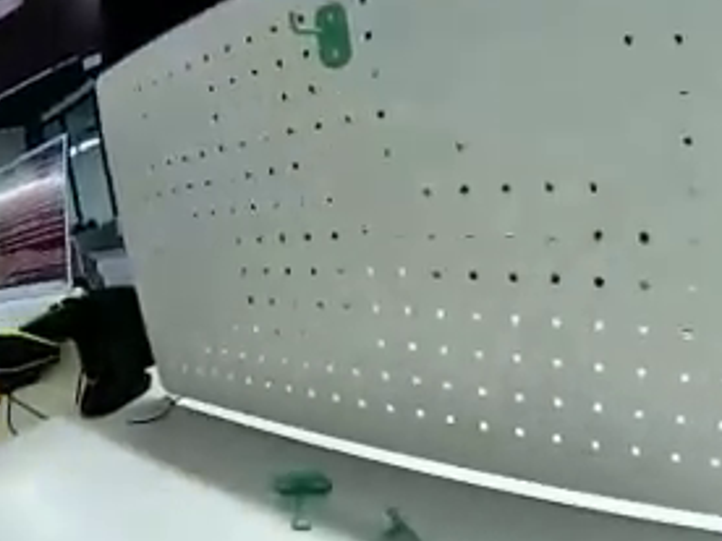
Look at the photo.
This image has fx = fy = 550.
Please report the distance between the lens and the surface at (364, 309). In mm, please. 389
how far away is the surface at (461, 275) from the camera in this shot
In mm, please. 336
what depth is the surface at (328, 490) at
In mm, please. 383
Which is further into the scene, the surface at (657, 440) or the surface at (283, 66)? surface at (283, 66)
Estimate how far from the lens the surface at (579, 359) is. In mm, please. 302
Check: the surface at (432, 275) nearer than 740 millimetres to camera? Yep.
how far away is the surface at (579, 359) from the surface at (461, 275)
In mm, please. 87
